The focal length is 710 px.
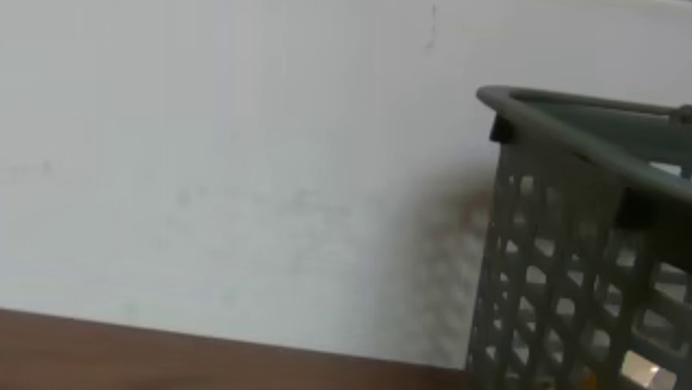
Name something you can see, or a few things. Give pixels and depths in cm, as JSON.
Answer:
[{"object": "white wall", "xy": [62, 123], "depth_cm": 58.6}]

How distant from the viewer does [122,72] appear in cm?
58.2

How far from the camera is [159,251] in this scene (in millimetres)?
633

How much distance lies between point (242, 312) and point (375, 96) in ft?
0.763

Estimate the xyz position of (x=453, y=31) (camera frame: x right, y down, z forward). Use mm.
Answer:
(85, -134, 615)

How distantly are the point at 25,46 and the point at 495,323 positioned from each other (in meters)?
0.430

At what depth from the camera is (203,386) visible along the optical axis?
578mm

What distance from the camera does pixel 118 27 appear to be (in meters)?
0.571

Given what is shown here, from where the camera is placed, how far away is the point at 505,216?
491 millimetres

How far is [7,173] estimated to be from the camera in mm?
592

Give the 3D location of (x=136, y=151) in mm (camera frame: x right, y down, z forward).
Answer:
(-185, -39, 603)

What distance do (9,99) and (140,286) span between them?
0.206 metres

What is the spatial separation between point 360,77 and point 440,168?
4.31 inches

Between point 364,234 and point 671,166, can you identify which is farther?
point 364,234

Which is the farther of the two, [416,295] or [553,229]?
[416,295]

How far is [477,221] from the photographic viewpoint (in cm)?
66.9

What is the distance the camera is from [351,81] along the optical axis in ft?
2.014

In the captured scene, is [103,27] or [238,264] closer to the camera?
[103,27]
